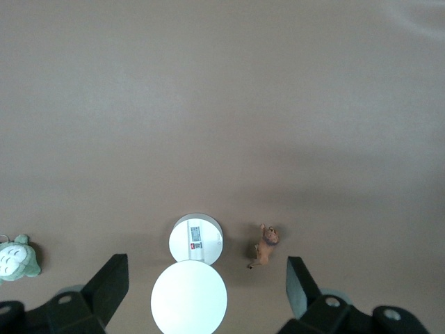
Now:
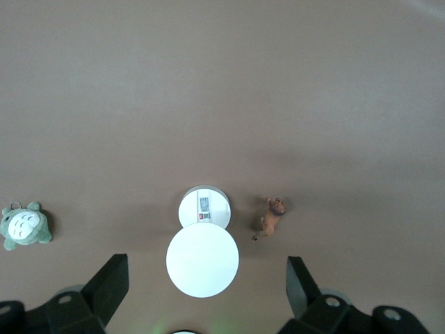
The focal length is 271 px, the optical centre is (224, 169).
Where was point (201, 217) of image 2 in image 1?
[192, 247]
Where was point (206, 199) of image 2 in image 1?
[198, 228]
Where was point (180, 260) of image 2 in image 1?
[165, 302]
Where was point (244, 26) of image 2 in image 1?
[231, 52]
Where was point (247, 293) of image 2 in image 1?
[243, 324]
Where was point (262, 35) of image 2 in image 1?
[250, 60]
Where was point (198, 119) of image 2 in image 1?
[187, 147]
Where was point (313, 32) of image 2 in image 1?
[302, 55]
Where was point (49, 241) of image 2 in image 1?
[38, 274]
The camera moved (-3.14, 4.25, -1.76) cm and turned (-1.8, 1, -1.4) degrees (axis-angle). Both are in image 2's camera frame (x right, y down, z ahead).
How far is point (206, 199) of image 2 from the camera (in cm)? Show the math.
Match in image 1: (198, 228)
Lens distortion: small
Without the rotation = (198, 228) rotated by (1.8, -1, 1.4) degrees = (192, 219)
Parallax in y = 219 - 199 = 20 px
Pixels from centre = 219 - 169 = 50 px
Depth = (focal length * move down - pixels from centre * move ahead) / parallax = (271 * 4.25 - 50 * (-1.76)) / 20 = (1151.75 - (-88)) / 20 = 1239.75 / 20 = 62.0 cm
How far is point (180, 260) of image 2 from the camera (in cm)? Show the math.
Match in image 1: (165, 302)
Lens distortion: small
Without the rotation = (165, 302) rotated by (1.8, -1, 1.4) degrees = (158, 291)
Parallax in y = 291 - 260 = 31 px
Pixels from centre = 291 - 169 = 122 px
Depth = (focal length * move down - pixels from centre * move ahead) / parallax = (271 * 4.25 - 122 * (-1.76)) / 31 = (1151.75 - (-214.72)) / 31 = 1366.47 / 31 = 44.1 cm
